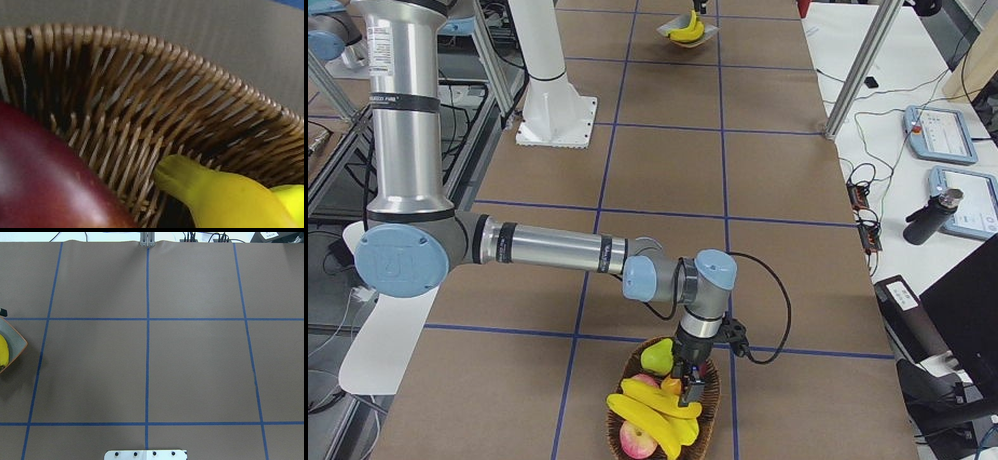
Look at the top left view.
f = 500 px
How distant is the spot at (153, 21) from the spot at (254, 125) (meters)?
Best guess: 0.063 m.
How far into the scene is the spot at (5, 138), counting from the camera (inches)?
I'd say 6.4 in.
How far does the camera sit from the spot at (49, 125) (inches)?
Depth: 8.2 in.
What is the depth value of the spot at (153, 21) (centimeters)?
The camera is 22.2 cm from the spot at (153, 21).
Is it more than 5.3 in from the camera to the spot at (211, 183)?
Yes.
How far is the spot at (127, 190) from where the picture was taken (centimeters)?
Depth: 22.7 cm.
